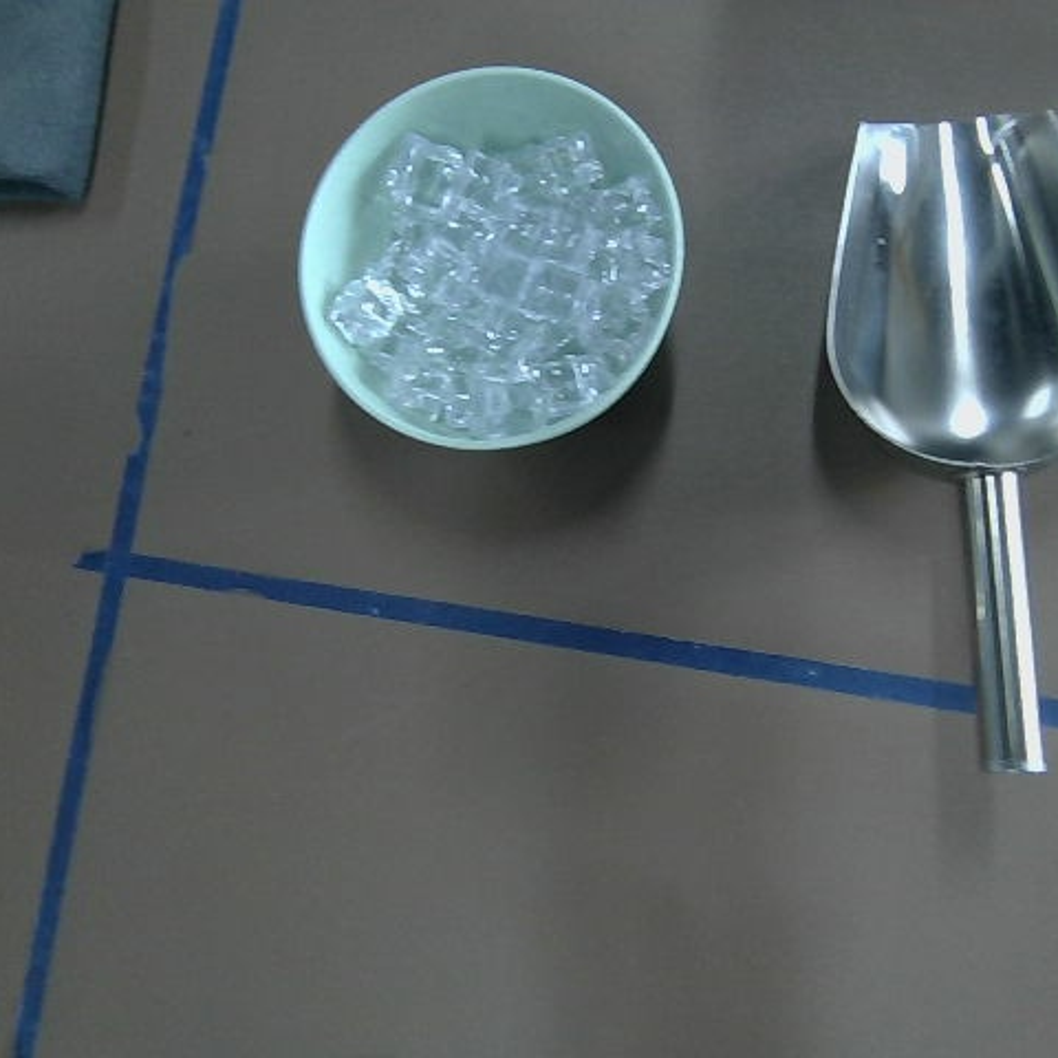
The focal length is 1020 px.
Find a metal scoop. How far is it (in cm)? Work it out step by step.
Location: (979, 307)
Opposite edges: (965, 121), (1011, 770)
Size in the image = sqrt((1011 - 965)^2 + (770 - 121)^2) = 651 px
Physical size: about 22.7 cm
Distance from the camera = focal length * physical size / size in the image = 1020 * 22.7 / 651 = 35.6 cm
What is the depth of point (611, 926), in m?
0.372
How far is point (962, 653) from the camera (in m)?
0.365
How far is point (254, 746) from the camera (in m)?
0.400
